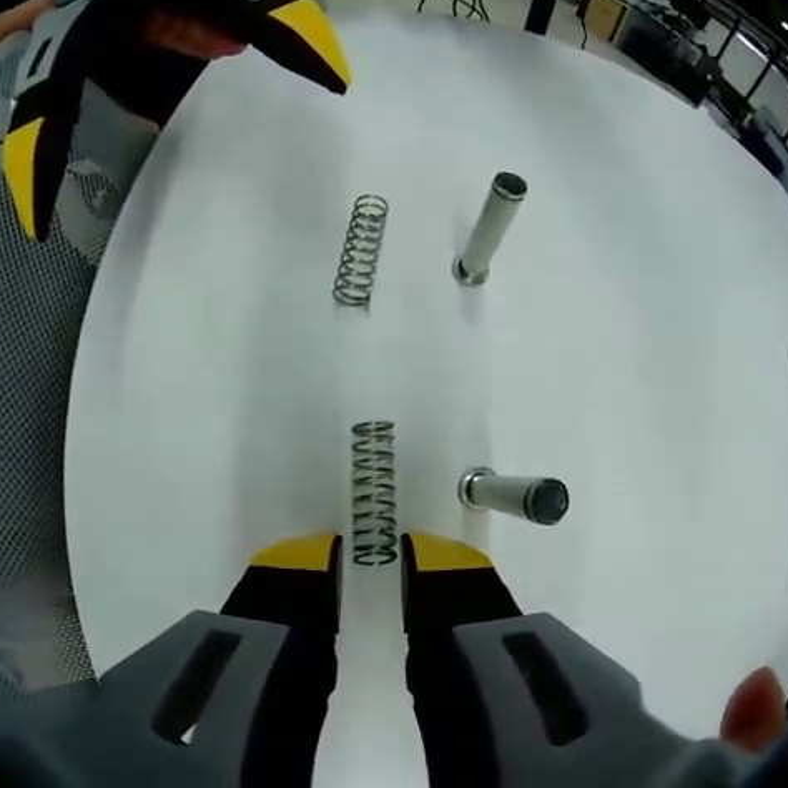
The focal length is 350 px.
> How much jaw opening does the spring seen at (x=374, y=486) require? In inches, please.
0.6 in
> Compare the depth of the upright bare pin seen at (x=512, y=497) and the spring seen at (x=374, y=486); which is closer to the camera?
the upright bare pin
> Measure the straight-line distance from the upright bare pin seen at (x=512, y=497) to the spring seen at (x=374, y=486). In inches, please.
2.2 in
